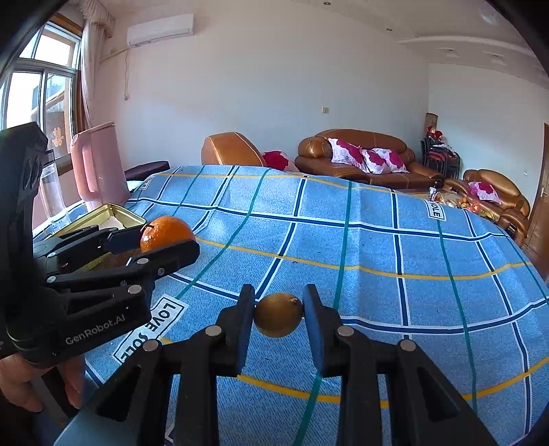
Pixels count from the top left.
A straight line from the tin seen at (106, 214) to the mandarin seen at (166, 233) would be 33.1 cm long.
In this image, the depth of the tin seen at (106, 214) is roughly 32.2 cm.
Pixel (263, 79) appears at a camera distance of 201.0 cm.
